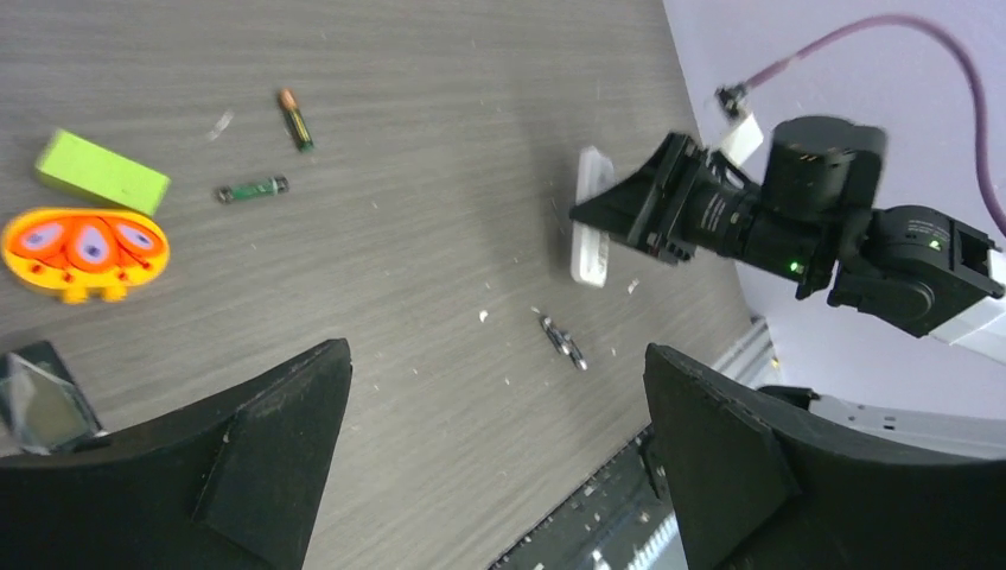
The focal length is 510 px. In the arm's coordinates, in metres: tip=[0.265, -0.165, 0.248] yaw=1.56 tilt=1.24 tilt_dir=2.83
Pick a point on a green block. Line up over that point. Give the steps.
Green block: at (82, 169)
Going straight down, the gripper lands at: (259, 387)
Error right in the image: about -0.105 m
Error up in the image: about 0.103 m
Image right, in the arm's axes = (cos(yaw), sin(yaw)) = (cos(1.56), sin(1.56)) = (0.011, 1.000)
Image up, in the arm's axes = (-sin(yaw), cos(yaw)) = (-1.000, 0.011)
Move = error right * image right + error up * image up = -0.105 * (0.011, 1.000) + 0.103 * (-1.000, 0.011) = (-0.104, -0.104) m
Goal = tip + move = (0.265, -0.165) + (-0.104, -0.104) = (0.161, -0.269) m
Length of the move = sqrt((-0.104)^2 + (-0.104)^2) = 0.147 m
Already lined up (within 0.02 m)? 0.147 >= 0.02, so no
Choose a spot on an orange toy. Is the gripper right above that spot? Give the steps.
Orange toy: at (82, 252)
Going straight down, the gripper lands at: (259, 387)
Error right in the image: about -0.099 m
Error up in the image: about 0.058 m
Image right, in the arm's axes = (cos(yaw), sin(yaw)) = (cos(1.56), sin(1.56)) = (0.011, 1.000)
Image up, in the arm's axes = (-sin(yaw), cos(yaw)) = (-1.000, 0.011)
Move = error right * image right + error up * image up = -0.099 * (0.011, 1.000) + 0.058 * (-1.000, 0.011) = (-0.059, -0.098) m
Goal = tip + move = (0.265, -0.165) + (-0.059, -0.098) = (0.206, -0.263) m
Length of the move = sqrt((-0.059)^2 + (-0.098)^2) = 0.114 m
Lined up (within 0.02 m)? 0.114 >= 0.02, so no
